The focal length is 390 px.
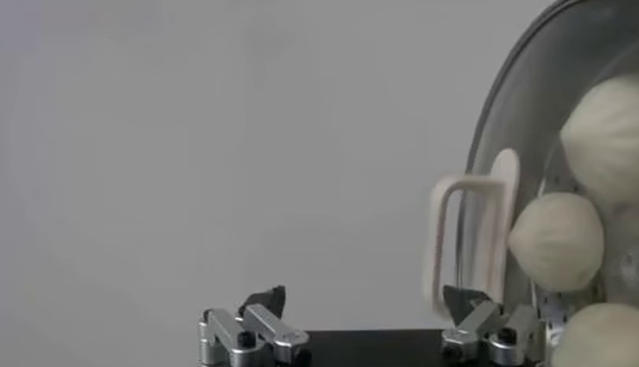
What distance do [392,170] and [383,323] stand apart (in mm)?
211

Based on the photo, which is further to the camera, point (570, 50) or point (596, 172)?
point (570, 50)

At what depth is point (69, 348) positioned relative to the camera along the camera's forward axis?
1.866ft

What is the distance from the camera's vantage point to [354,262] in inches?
20.84

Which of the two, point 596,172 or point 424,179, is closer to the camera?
point 596,172

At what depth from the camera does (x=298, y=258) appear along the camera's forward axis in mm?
535

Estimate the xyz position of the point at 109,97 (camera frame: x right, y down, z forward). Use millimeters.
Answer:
(-277, -113, 540)

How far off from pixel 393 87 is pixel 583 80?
0.860 feet

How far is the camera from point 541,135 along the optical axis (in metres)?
0.312

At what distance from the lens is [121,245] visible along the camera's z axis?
55.3cm

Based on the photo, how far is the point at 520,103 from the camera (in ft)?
1.014

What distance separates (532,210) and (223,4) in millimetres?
444

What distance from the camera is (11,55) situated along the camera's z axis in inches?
21.39

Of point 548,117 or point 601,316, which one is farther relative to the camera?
point 548,117

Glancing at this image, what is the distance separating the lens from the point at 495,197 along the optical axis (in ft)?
0.762

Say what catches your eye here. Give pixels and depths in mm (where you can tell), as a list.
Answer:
- handle (472,246)
- baozi (632,133): 207 mm
- glass cover (518,121)

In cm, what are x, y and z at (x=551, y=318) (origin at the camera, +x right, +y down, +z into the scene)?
(20.2, 11.7, 32.3)

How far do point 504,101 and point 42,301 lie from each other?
64.2 cm
